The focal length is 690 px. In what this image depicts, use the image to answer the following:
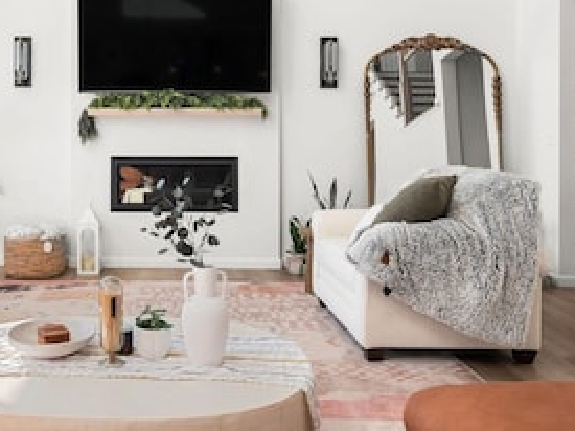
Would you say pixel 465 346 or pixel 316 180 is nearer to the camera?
pixel 465 346

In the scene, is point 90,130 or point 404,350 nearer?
point 404,350

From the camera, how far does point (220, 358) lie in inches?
84.5

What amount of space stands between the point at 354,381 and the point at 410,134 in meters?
2.90

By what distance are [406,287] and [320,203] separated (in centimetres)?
225

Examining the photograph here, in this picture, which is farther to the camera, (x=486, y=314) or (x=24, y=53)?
(x=24, y=53)

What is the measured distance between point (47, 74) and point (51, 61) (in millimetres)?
106

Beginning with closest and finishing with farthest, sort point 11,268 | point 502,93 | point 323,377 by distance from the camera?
point 323,377 → point 11,268 → point 502,93

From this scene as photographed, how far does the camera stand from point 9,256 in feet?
15.9

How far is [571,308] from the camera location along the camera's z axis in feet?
15.1

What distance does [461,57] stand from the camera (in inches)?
220

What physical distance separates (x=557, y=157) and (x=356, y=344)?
7.96ft

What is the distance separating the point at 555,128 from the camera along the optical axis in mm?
5207

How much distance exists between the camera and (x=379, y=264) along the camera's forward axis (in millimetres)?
3220

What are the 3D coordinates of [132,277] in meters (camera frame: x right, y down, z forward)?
(-1.14, 0.45, 4.98)

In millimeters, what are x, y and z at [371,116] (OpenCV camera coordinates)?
(633, -791, 5501)

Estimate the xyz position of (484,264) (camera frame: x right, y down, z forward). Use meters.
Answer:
(0.86, 0.20, 3.31)

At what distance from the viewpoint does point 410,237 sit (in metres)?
3.27

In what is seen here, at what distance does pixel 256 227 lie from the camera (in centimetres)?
544

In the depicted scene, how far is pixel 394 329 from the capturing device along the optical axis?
3.36 metres

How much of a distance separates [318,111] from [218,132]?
2.69ft

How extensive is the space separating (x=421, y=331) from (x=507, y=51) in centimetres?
314

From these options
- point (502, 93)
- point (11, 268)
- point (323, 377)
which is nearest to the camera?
point (323, 377)
